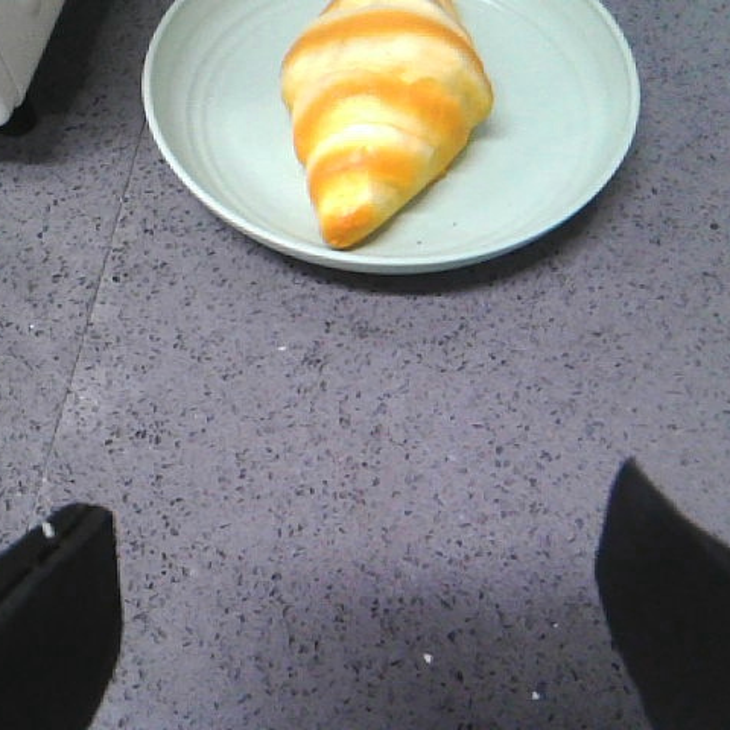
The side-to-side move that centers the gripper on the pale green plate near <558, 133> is 9 cm to the right.
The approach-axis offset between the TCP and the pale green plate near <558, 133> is 22 cm.
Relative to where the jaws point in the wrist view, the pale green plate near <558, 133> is 4 cm up.
